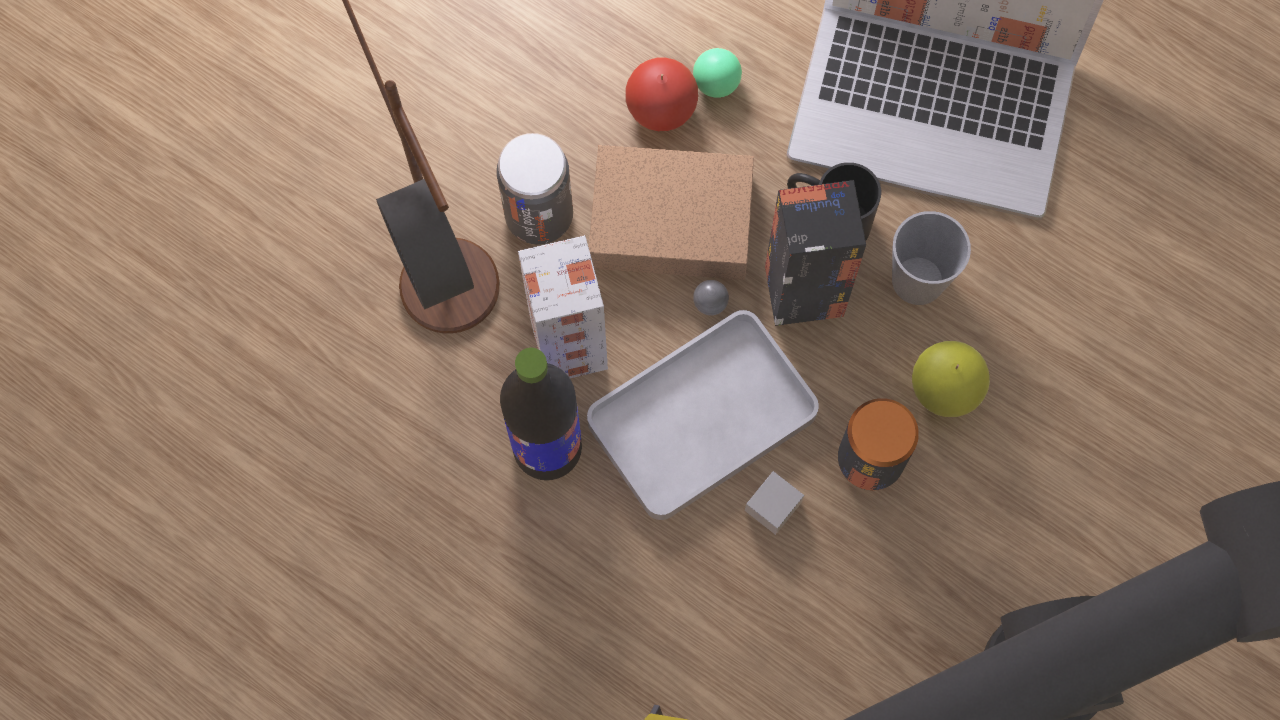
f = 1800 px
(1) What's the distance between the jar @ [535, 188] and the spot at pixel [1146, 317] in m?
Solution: 0.70m
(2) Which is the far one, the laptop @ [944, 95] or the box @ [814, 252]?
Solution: the laptop
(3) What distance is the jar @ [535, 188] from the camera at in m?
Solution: 1.92m
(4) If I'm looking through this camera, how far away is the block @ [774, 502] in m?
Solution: 1.93m
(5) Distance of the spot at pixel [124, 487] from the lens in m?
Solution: 1.97m
